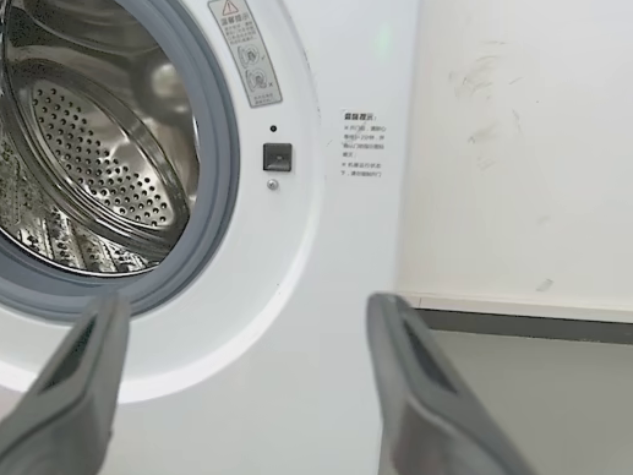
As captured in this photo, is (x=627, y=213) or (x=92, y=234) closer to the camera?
(x=92, y=234)

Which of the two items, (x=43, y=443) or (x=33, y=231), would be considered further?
(x=33, y=231)

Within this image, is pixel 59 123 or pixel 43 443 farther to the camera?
pixel 59 123

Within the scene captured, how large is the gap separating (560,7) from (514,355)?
561 mm

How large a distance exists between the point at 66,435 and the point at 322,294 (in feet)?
1.376

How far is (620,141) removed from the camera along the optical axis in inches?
40.16

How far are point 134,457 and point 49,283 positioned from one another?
0.197m

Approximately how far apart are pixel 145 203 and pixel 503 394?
2.097ft

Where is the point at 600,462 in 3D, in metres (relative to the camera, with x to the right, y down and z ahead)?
(0.385, 0.308, 0.865)

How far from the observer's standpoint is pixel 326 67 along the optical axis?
1.418 feet

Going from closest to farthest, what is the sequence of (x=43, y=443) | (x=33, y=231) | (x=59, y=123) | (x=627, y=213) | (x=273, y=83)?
(x=43, y=443) < (x=273, y=83) < (x=33, y=231) < (x=59, y=123) < (x=627, y=213)

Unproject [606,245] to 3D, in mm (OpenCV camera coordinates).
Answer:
(480, 15, 1089)

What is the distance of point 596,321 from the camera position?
114.3cm

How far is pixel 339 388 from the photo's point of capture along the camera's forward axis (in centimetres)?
53.3

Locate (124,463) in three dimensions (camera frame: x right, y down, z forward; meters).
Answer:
(-0.198, 0.232, 0.594)

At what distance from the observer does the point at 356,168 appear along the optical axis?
455 mm

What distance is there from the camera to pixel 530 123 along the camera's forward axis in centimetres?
102.5

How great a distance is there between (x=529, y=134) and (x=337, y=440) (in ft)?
2.192

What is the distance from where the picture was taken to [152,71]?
84.0 cm

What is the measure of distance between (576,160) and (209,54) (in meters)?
0.758

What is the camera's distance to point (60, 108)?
838 millimetres

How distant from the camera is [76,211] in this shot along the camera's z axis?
2.777 ft

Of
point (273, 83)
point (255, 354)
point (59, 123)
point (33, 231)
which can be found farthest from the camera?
point (59, 123)
